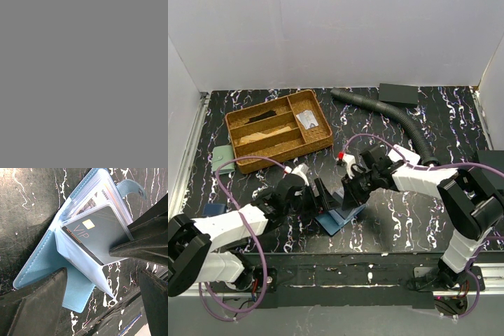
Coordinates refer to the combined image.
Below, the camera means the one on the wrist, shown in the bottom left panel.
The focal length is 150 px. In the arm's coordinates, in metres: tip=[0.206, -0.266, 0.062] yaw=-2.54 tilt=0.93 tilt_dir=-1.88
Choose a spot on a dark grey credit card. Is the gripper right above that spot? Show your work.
Dark grey credit card: at (95, 235)
Going straight down, the gripper lands at: (85, 263)
Error right in the image ~ 0.007 m
Error up in the image ~ 0.033 m
Image right, in the arm's axes = (cos(yaw), sin(yaw)) = (cos(-2.54), sin(-2.54)) = (-0.824, -0.566)
Image up, in the arm's axes = (-sin(yaw), cos(yaw)) = (0.566, -0.824)
Move = error right * image right + error up * image up = 0.007 * (-0.824, -0.566) + 0.033 * (0.566, -0.824) = (0.013, -0.031) m
Target = tip + move = (0.206, -0.266) + (0.013, -0.031) = (0.219, -0.297) m
Length of the move = sqrt(0.013**2 + (-0.031)**2) = 0.034 m
Lined up (within 0.02 m)? 0.034 >= 0.02, so no
